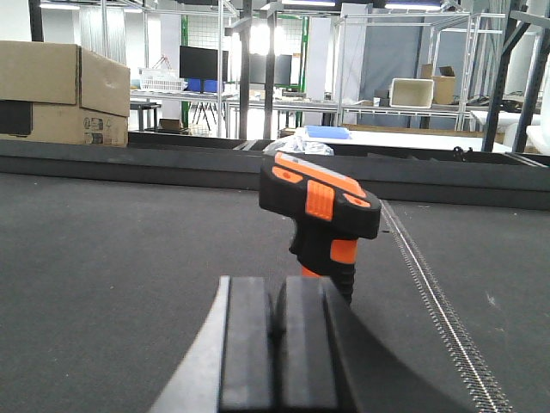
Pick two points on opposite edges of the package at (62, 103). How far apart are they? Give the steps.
Actual size ≈ 21.6 cm
Endpoints: (61, 142), (66, 44)
Size in pixels = √((66 - 61)² + (142 - 44)²) = 98 px
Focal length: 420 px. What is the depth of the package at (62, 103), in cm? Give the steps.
Distance from the camera = focal length × actual size / size in pixels = 420 × 21.6 / 98 = 92.6 cm
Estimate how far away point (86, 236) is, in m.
0.645
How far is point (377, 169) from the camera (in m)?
0.896
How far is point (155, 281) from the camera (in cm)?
51.4
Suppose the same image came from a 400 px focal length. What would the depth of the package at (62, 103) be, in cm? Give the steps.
Distance from the camera = focal length × actual size / size in pixels = 400 × 21.6 / 98 = 88.2 cm
